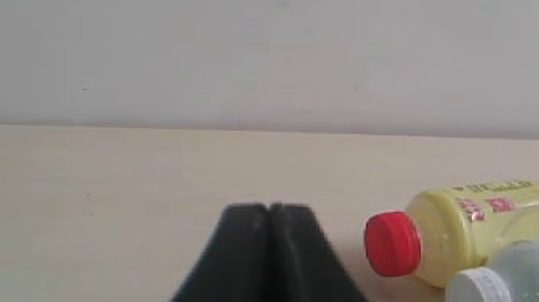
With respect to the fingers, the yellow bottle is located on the right.
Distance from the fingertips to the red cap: 38.9 cm.
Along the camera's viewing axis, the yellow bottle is 48.9 cm out.
